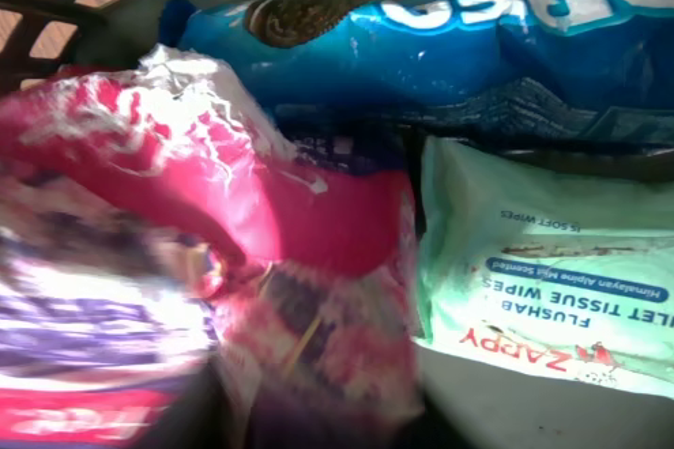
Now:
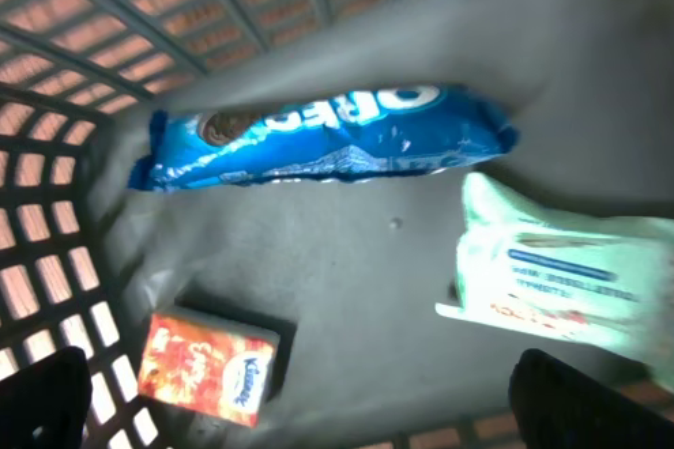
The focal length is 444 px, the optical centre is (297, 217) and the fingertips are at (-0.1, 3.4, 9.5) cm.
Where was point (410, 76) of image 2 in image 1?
out of view
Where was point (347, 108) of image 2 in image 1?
out of view
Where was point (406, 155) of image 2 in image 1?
[644, 109]
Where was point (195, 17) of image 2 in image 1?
out of view
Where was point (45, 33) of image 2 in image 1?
out of view
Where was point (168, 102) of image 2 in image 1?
out of view
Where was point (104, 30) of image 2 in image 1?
out of view
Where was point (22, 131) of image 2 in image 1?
out of view
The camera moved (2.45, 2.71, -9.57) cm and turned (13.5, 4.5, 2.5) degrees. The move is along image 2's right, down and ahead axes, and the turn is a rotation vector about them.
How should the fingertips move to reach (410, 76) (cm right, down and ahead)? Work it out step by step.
Same point in image 1: out of view, so can't triangulate
Estimated depth ≈ 25.1 cm
Right of the camera = (x − centre x) × depth / focal length = (410 − 297) × 25.1 / 444 = 6.4 cm
Down from the camera = (y − centre y) × depth / focal length = (76 − 217) × 25.1 / 444 = -8.0 cm
Offset = (right, down, depth) − fingertips = (6.4, -8.0, 25.1) − (-0.1, 3.4, 9.5) = (6.5, -11.4, 15.6) cm
Would the fingertips close on that exact spot? no
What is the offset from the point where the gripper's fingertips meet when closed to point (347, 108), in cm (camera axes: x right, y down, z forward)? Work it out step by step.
Same point in image 1: out of view, so can't triangulate
Estimated depth ≈ 21.9 cm
Right of the camera = (x − centre x) × depth / focal length = (347 − 297) × 21.9 / 444 = 2.5 cm
Down from the camera = (y − centre y) × depth / focal length = (108 − 217) × 21.9 / 444 = -5.4 cm
Offset = (right, down, depth) − fingertips = (2.5, -5.4, 21.9) − (-0.1, 3.4, 9.5) = (2.6, -8.8, 12.4) cm
Would the fingertips close on that exact spot? no
